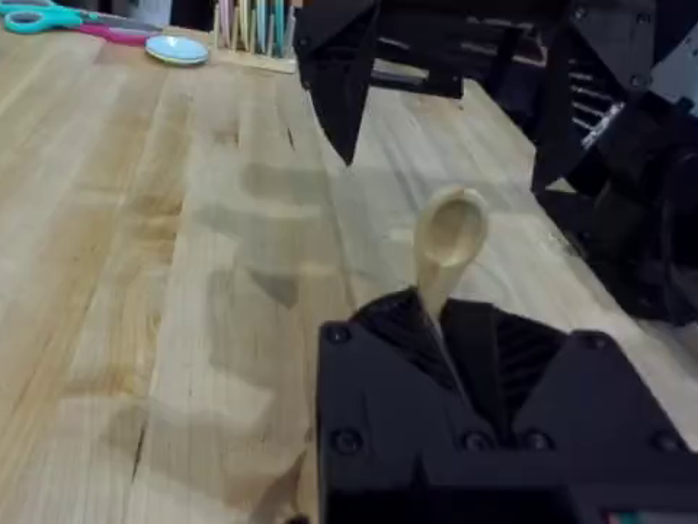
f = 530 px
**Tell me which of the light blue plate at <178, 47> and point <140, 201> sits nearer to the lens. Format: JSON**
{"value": "point <140, 201>"}

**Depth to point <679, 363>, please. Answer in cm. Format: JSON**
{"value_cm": 43}

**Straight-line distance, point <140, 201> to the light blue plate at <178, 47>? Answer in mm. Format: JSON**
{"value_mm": 360}

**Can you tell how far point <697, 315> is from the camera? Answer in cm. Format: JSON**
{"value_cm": 48}

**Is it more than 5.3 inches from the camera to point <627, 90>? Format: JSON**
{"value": true}

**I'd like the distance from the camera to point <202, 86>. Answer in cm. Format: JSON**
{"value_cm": 65}

